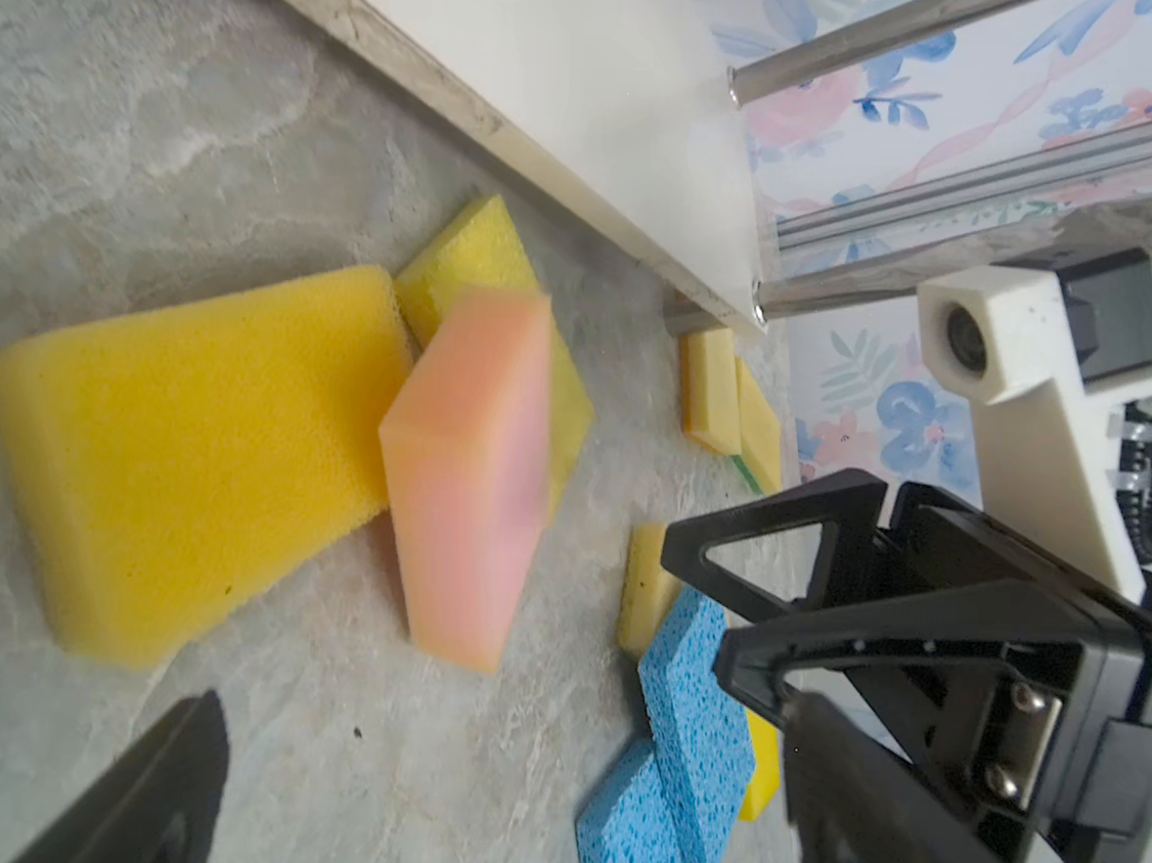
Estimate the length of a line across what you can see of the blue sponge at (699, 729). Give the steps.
Real size ≈ 12.6 cm
Edges: (673, 607), (725, 848)
Size in the image = √((725 - 673)² + (848 - 607)²) = 247 px
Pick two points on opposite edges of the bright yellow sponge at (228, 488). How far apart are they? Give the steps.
Real size ≈ 6.9 cm
Edges: (178, 307), (257, 593)
Size in the image = √((257 - 178)² + (593 - 307)²) = 297 px
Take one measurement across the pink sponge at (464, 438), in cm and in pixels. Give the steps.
Real size ≈ 11.5 cm
Edges: (457, 663), (469, 295)
Size in the image = √((469 - 457)² + (663 - 295)²) = 368 px
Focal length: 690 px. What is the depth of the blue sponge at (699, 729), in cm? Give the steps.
Distance from the camera = focal length · real size / size in the image = 690 · 12.6 / 247 = 35.2 cm
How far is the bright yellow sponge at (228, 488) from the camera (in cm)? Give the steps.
Distance from the camera = focal length · real size / size in the image = 690 · 6.9 / 297 = 16.0 cm
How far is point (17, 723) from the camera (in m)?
0.147
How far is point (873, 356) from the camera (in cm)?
85.7
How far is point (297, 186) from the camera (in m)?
0.235
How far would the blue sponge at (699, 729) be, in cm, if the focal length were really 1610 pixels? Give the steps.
Distance from the camera = focal length · real size / size in the image = 1610 · 12.6 / 247 = 82.1 cm
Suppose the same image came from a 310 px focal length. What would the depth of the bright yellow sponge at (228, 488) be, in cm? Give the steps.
Distance from the camera = focal length · real size / size in the image = 310 · 6.9 / 297 = 7.2 cm
